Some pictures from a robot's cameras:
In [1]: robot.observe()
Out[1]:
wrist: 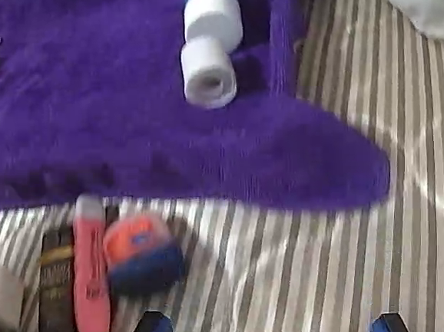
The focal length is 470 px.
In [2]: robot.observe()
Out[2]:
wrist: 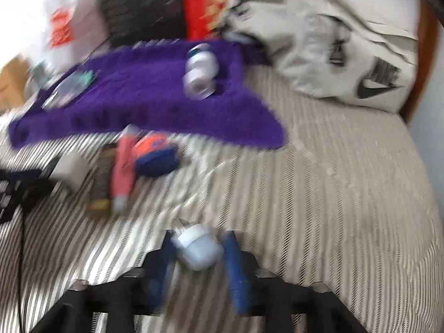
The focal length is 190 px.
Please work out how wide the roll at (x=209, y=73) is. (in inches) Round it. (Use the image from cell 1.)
1 in
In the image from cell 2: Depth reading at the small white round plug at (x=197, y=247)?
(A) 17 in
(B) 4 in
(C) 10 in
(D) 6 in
B
